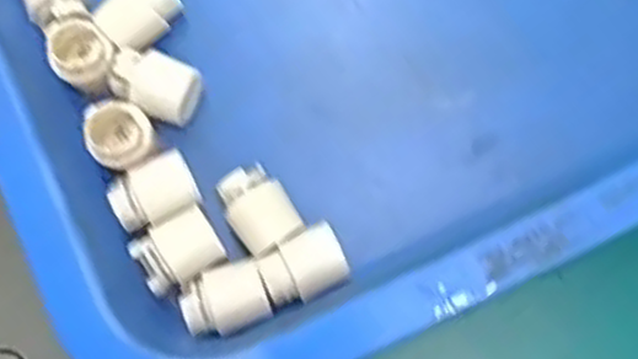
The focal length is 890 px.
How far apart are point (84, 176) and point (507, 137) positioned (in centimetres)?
14.2

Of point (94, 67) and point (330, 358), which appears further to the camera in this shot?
point (94, 67)

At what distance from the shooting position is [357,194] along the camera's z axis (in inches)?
11.81

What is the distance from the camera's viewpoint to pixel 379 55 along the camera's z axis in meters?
0.313

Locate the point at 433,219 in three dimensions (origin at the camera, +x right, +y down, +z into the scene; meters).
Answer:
(0.038, 0.013, 0.295)

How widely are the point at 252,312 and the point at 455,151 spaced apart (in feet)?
0.288

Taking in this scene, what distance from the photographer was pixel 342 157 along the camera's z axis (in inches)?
11.97

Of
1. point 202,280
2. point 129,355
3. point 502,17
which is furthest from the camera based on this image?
point 502,17

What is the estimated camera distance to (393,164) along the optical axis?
0.302m

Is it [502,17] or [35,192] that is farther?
[502,17]

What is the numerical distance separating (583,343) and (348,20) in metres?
0.226

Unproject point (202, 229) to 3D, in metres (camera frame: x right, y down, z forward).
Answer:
(-0.038, 0.016, 0.290)

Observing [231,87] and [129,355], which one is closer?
[129,355]

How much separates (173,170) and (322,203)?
0.051 metres

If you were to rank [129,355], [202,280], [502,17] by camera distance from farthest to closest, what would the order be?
[502,17]
[202,280]
[129,355]

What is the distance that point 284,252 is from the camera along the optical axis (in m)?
0.283

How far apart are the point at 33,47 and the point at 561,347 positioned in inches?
11.57

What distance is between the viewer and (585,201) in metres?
0.265

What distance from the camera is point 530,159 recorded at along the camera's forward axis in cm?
30.0

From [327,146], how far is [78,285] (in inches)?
3.74

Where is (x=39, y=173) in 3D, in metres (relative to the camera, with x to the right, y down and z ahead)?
(-0.087, -0.002, 0.278)

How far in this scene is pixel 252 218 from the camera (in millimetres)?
284

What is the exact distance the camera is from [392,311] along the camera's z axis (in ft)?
0.856
